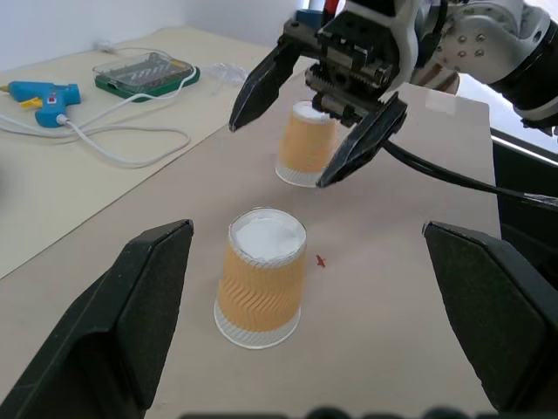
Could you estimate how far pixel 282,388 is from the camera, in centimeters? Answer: Approx. 23.9 centimeters.
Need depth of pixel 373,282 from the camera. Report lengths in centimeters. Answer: Approx. 32.4 centimeters.
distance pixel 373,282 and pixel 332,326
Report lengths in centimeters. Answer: Approx. 6.7 centimeters.
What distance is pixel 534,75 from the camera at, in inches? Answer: Approx. 10.4 inches.
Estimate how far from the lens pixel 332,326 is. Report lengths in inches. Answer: Approx. 11.1 inches.
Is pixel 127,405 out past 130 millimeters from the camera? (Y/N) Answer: N.
